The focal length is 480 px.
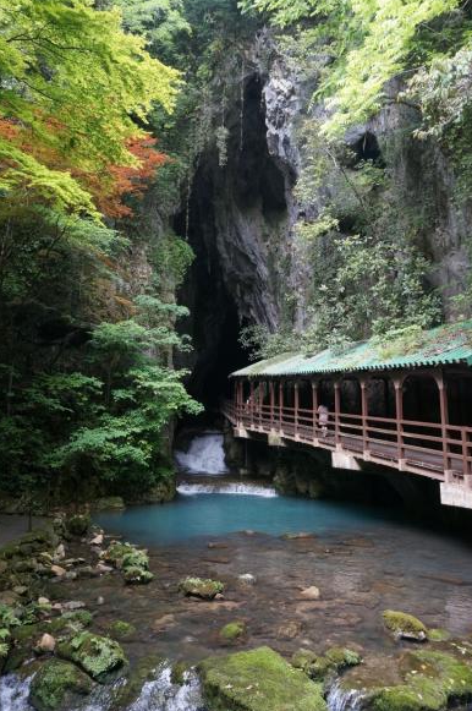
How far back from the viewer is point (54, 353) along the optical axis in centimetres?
1677

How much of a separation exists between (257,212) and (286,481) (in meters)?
17.2

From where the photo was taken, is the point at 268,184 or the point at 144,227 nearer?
the point at 144,227

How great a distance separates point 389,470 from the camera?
13367mm

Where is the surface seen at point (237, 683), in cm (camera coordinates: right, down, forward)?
(2, 366, 534)

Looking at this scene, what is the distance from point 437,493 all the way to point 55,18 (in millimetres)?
13913

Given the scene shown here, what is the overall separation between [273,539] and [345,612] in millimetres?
4706

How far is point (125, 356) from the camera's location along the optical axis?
1734 centimetres

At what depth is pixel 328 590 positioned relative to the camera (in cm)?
848

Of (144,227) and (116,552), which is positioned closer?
(116,552)

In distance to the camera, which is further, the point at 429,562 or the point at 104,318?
the point at 104,318

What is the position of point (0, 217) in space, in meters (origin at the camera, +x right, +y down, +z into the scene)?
(-6.82, -4.00, 14.00)

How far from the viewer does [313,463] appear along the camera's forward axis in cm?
1934

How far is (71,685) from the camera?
5584 mm

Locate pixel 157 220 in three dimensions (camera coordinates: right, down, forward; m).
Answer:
(-3.94, -6.72, 24.15)

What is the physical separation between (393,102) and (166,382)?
10745 mm

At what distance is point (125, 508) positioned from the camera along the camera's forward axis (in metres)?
15.6

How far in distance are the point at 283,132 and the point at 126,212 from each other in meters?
10.5

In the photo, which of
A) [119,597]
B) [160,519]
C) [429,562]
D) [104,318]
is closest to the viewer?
[119,597]

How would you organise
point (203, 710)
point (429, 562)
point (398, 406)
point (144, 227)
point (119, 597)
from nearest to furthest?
point (203, 710) < point (119, 597) < point (429, 562) < point (398, 406) < point (144, 227)

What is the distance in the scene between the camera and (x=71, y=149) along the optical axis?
716cm

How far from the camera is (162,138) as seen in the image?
26.0 m

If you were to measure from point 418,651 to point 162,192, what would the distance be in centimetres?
2255
